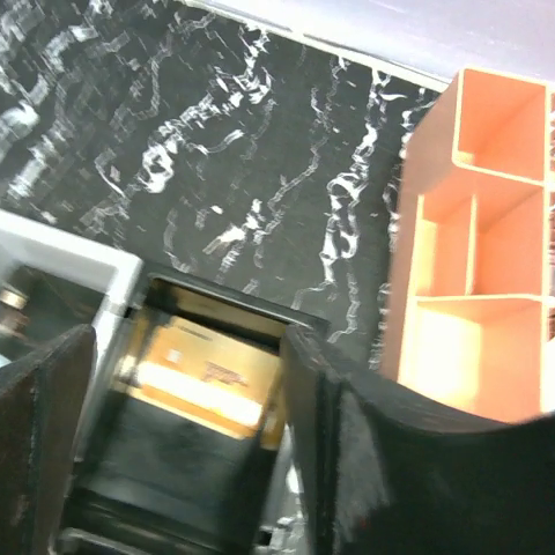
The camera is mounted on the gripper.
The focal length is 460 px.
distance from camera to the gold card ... 0.328 m
